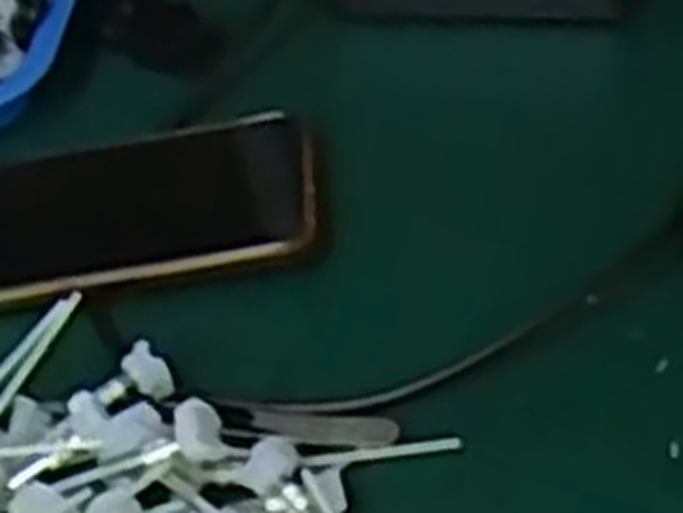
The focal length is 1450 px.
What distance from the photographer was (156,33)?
63.3cm

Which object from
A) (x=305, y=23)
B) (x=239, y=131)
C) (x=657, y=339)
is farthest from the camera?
(x=305, y=23)

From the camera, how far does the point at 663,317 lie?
0.475m

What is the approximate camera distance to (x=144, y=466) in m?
0.426

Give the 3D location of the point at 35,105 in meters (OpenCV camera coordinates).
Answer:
(-0.128, -0.063, 0.605)

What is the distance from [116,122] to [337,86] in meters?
0.094

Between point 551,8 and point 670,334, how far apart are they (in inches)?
7.31

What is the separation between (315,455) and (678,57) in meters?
0.263

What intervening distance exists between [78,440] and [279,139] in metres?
0.162

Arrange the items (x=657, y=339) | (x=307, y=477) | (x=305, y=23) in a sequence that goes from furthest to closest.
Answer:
(x=305, y=23) > (x=657, y=339) > (x=307, y=477)

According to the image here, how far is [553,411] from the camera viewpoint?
1.502 feet

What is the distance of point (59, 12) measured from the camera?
2.013ft

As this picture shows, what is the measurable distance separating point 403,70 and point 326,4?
0.146 ft

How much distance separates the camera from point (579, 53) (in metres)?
0.607

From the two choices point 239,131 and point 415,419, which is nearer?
point 415,419

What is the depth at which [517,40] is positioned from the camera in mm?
610

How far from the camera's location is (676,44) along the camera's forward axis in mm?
607

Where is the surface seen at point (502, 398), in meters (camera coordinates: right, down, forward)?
(0.051, 0.045, 0.465)

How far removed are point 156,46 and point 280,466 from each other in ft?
0.851

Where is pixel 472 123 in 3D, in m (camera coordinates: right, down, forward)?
(0.055, -0.056, 0.609)

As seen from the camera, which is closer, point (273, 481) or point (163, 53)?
point (273, 481)

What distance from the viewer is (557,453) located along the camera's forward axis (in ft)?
1.458

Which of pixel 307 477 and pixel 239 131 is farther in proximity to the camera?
pixel 239 131
